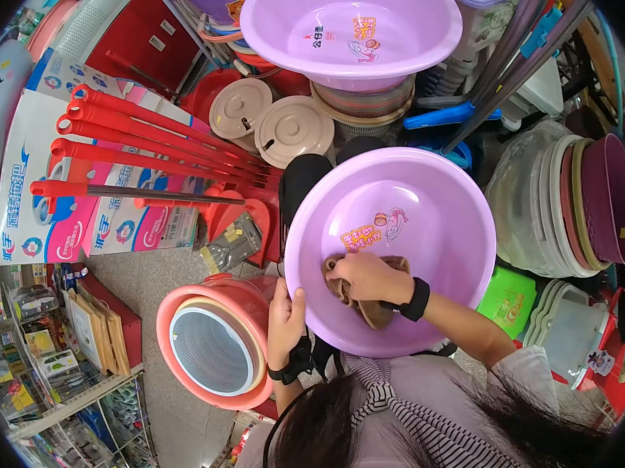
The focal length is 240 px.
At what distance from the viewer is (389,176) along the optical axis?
1.209 feet

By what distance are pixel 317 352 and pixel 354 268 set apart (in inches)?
9.43

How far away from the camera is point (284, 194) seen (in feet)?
1.620

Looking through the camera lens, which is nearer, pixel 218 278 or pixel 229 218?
pixel 218 278

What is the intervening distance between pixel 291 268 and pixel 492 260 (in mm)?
312

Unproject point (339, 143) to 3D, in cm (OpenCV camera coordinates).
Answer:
(8.9, -29.9, 74.8)

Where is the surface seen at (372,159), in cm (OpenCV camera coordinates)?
(7.7, -9.5, 28.9)

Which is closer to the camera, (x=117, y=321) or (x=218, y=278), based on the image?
(x=218, y=278)

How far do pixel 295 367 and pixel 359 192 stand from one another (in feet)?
1.035

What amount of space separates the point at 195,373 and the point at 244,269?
461mm

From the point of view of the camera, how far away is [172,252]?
0.953 meters

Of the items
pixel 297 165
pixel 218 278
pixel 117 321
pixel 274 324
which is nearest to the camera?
pixel 274 324

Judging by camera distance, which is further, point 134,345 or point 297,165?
point 134,345

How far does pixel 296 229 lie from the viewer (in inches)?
12.52

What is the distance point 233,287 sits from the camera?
1.961 ft

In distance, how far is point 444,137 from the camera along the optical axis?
66.9cm

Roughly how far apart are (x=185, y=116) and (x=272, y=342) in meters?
0.599

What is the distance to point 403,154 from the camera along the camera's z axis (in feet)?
0.933

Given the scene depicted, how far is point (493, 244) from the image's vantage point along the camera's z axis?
0.949 feet

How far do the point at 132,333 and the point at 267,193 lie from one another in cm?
103.7

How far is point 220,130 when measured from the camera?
2.131 feet

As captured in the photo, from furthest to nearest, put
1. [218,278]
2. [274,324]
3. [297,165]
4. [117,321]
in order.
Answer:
[117,321]
[218,278]
[297,165]
[274,324]

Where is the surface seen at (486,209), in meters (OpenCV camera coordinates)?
(0.252, -0.034, 0.277)
